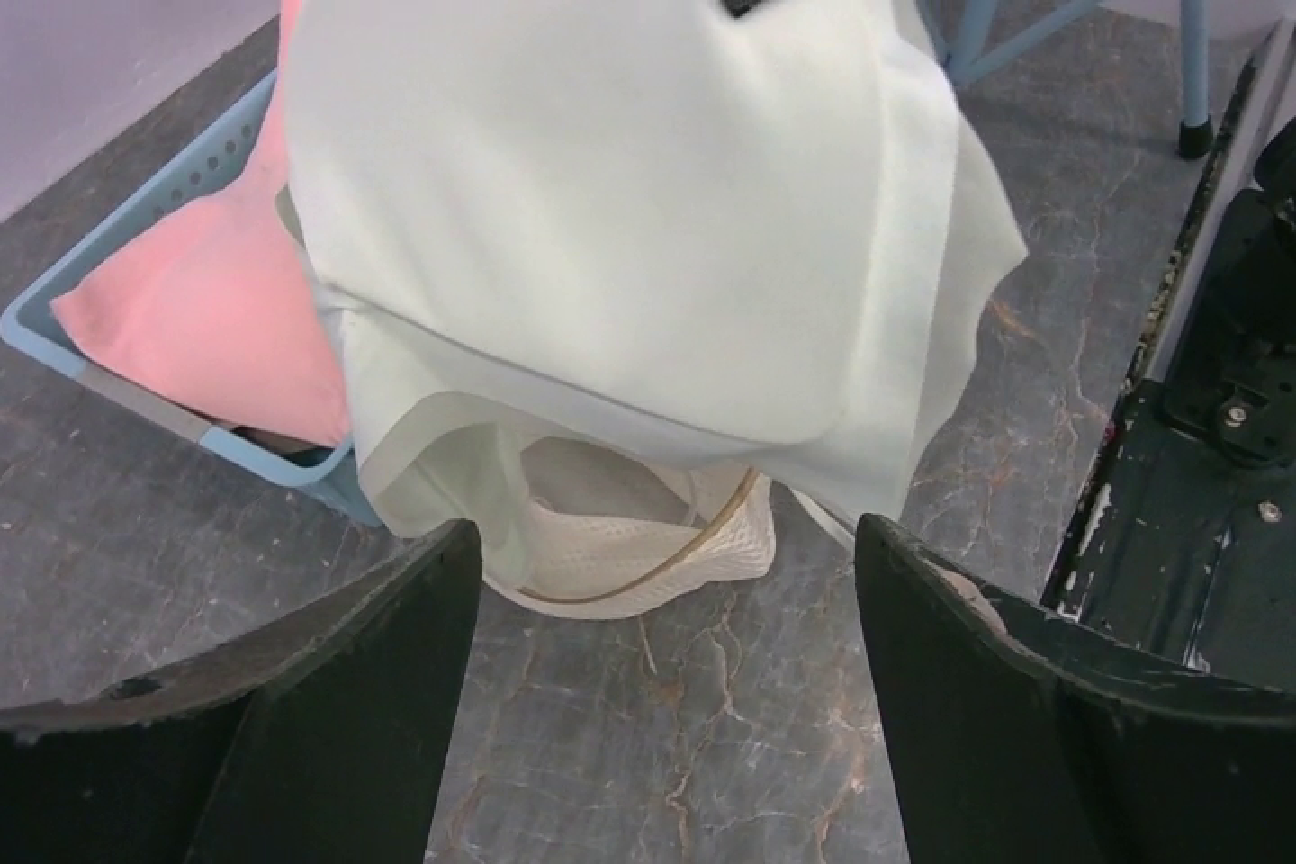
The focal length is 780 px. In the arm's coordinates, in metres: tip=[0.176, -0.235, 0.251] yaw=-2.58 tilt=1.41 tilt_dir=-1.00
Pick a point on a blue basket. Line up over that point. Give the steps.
Blue basket: at (204, 170)
Going straight down, the gripper lands at: (703, 739)
Gap right in the picture ≈ -0.280 m
Gap up in the picture ≈ 0.304 m
Picture right, in the arm's axes = (cos(yaw), sin(yaw)) = (cos(-2.58), sin(-2.58)) = (-0.846, -0.533)
Picture up, in the arm's axes = (-sin(yaw), cos(yaw)) = (0.533, -0.846)
Move = gap right × picture right + gap up × picture up = -0.280 × (-0.846, -0.533) + 0.304 × (0.533, -0.846) = (0.399, -0.108) m
Target = tip + move = (0.176, -0.235) + (0.399, -0.108) = (0.575, -0.343) m
Length of the move = √(0.399² + (-0.108)²) = 0.413 m
Lined up before moving (within 0.02 m)? 0.413 ≥ 0.02, so no
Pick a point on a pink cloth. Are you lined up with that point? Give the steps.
Pink cloth: at (188, 314)
Going straight down, the gripper lands at: (703, 739)
Gap right in the picture ≈ -0.242 m
Gap up in the picture ≈ 0.183 m
Picture right, in the arm's axes = (cos(yaw), sin(yaw)) = (cos(-2.58), sin(-2.58)) = (-0.846, -0.533)
Picture up, in the arm's axes = (-sin(yaw), cos(yaw)) = (0.533, -0.846)
Move = gap right × picture right + gap up × picture up = -0.242 × (-0.846, -0.533) + 0.183 × (0.533, -0.846) = (0.302, -0.026) m
Target = tip + move = (0.176, -0.235) + (0.302, -0.026) = (0.478, -0.261) m
Length of the move = √(0.302² + (-0.026)²) = 0.303 m
Lined up (within 0.02 m)? 0.303 ≥ 0.02, so no
